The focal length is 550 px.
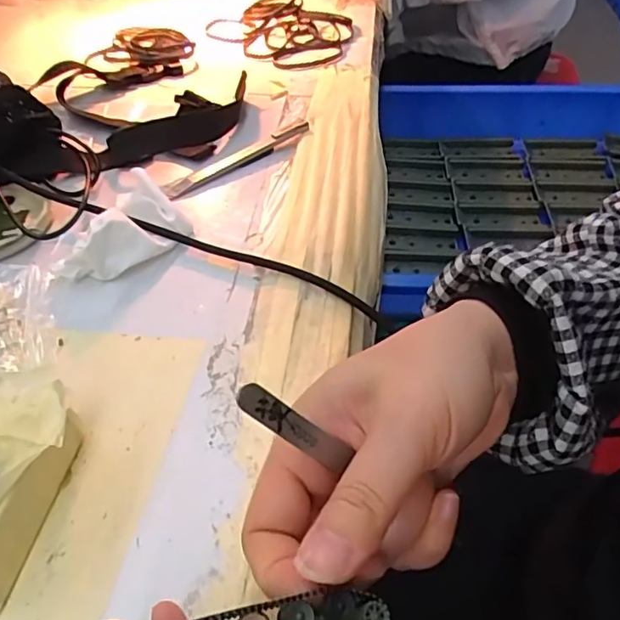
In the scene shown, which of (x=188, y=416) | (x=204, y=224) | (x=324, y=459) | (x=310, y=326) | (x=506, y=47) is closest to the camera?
(x=324, y=459)

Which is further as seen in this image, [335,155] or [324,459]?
[335,155]

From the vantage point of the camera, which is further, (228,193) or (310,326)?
(228,193)

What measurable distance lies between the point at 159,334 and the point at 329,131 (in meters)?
0.232

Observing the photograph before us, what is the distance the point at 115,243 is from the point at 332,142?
0.191m

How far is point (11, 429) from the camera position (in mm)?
228

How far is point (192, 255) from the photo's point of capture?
0.348m

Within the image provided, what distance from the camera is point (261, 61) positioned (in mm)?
540

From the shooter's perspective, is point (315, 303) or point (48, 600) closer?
point (48, 600)

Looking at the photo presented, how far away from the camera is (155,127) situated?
0.411 meters

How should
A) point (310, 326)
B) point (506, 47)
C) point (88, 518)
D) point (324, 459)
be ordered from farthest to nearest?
point (506, 47)
point (310, 326)
point (88, 518)
point (324, 459)

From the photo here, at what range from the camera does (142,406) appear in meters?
0.274

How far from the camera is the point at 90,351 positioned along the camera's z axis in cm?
30.2

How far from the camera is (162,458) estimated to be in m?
0.255

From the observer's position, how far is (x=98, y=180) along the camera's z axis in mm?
411

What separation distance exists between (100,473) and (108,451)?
0.036 feet

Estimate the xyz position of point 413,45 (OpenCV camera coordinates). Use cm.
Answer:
(19.7, -50.5, 105.7)

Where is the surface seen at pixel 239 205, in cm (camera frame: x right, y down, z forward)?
(-5.0, -7.4, 39.2)

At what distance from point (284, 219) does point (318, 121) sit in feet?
0.444

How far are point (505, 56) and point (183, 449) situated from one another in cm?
101.9

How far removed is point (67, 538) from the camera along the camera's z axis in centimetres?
23.0

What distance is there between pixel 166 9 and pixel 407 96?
1.109 feet

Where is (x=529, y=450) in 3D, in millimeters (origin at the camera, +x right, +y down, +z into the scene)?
(96, 61, 242)
